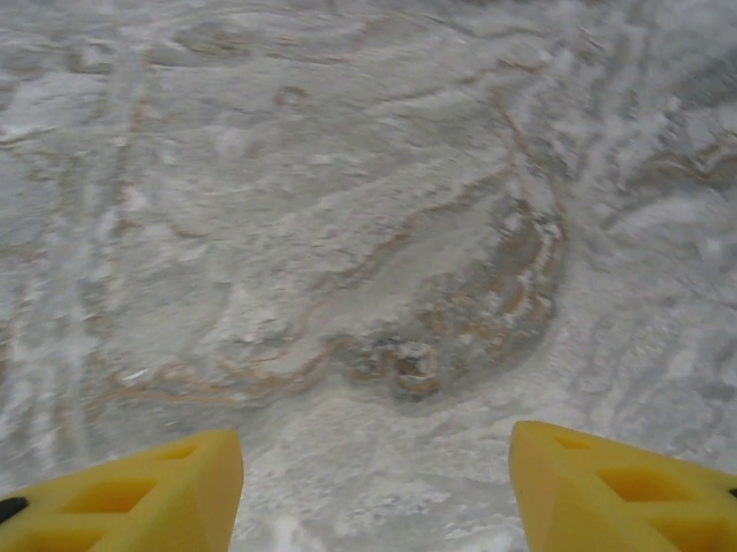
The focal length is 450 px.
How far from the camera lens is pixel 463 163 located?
20.6 cm

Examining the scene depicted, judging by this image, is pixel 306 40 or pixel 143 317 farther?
pixel 306 40

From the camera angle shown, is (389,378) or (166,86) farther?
(166,86)

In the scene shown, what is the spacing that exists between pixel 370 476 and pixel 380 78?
18.0 cm

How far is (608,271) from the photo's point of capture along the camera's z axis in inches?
7.66

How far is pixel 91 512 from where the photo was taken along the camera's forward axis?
0.069 m

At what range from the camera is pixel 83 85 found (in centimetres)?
22.1

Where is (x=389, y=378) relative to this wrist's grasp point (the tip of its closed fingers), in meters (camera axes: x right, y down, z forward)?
(0.007, 0.008, 0.096)

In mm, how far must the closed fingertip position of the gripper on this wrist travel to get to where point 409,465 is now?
99

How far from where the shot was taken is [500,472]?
0.180 metres

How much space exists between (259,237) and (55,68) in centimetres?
14.0

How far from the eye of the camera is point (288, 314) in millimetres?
196

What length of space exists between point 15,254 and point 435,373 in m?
0.198

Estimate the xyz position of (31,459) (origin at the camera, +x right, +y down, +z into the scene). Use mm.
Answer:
(-142, 77, 187)

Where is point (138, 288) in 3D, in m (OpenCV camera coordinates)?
(-0.103, 0.005, 0.200)

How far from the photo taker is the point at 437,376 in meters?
0.188

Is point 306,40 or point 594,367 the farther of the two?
point 306,40

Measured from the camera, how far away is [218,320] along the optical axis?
19.6cm

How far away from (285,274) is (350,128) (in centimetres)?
7.6

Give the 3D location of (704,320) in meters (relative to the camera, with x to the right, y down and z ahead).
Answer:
(0.142, 0.019, 0.189)

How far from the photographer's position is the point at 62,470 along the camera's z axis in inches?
7.32

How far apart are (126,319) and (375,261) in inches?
4.46

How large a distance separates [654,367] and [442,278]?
0.313 feet

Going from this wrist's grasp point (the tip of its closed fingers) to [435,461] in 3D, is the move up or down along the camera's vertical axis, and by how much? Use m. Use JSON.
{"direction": "down", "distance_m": 0.040}

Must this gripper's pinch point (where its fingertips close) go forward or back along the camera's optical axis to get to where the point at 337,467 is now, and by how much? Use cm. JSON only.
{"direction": "forward", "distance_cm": 8.9}
